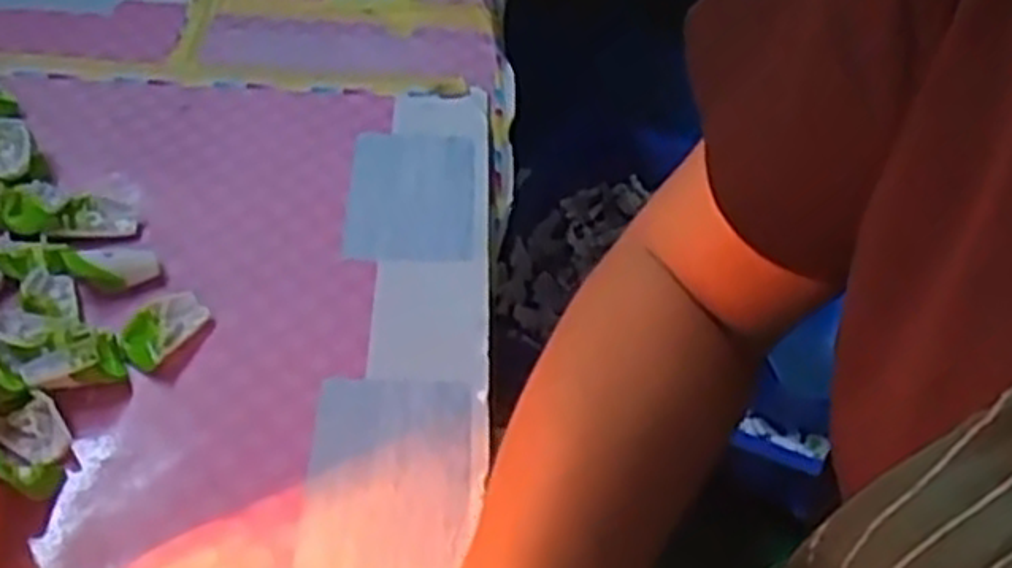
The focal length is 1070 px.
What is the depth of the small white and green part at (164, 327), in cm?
50.1
